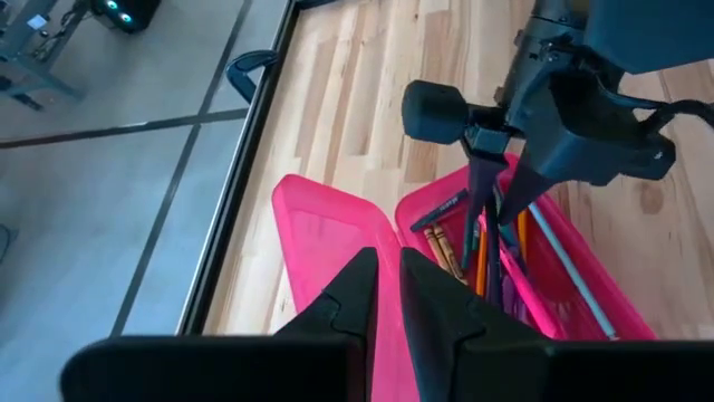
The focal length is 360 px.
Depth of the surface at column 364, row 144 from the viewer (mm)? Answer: Approximately 491 millimetres
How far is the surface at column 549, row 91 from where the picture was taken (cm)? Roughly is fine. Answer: Approximately 22 centimetres
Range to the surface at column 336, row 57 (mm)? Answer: Approximately 591 millimetres
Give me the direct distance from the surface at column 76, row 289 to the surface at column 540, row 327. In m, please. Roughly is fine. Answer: Approximately 2.48 metres
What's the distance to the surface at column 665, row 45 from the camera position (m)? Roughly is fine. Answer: Approximately 0.15 metres
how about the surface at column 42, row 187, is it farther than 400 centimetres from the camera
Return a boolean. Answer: False
